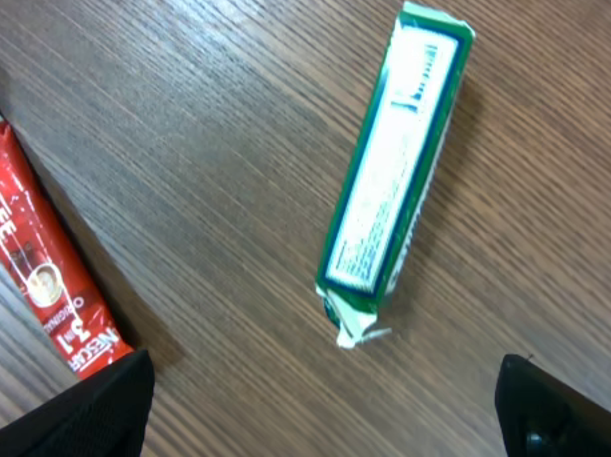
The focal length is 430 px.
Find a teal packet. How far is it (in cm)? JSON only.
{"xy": [412, 101], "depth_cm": 13.5}
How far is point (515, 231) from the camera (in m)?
0.165
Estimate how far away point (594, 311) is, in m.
0.162
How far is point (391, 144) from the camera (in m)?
0.135
